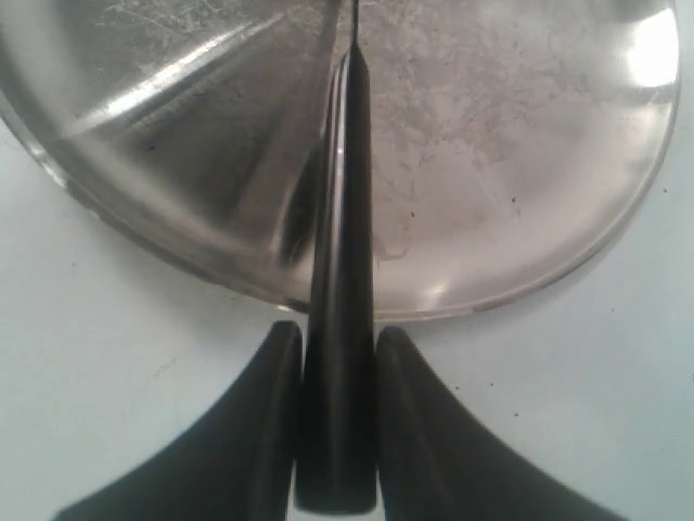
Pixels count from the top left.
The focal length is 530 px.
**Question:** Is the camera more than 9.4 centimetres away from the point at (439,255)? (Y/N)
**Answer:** Y

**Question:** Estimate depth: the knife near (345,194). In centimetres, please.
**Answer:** It's about 13.6 centimetres away.

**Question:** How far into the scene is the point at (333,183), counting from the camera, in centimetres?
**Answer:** Its depth is about 13.8 centimetres.

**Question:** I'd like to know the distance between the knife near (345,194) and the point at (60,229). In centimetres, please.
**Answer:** Best guess: 8.2 centimetres.

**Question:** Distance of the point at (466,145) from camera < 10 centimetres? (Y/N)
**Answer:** N

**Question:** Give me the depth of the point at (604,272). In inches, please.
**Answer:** Close to 7.7 inches.

